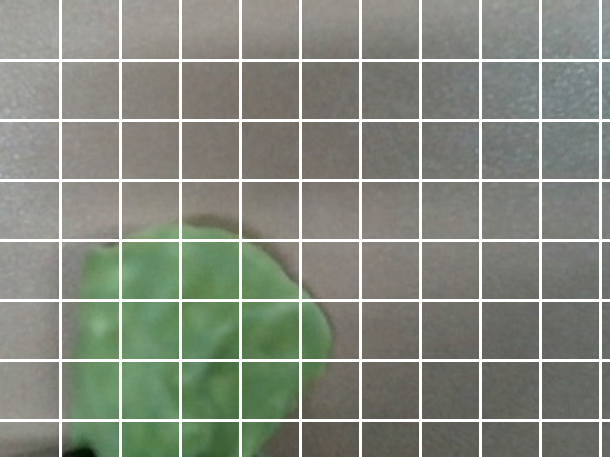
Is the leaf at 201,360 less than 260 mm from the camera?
Yes.
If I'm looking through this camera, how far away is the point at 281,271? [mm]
152 mm.
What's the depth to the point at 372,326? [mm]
159 mm.
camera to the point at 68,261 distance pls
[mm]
148 mm.
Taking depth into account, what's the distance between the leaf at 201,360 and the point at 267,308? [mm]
16 mm.
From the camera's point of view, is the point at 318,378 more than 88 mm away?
Yes.
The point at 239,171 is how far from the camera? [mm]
151 mm.
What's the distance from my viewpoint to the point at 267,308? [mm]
145 mm.
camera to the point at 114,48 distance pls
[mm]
145 mm.
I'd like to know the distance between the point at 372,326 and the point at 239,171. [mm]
41 mm.
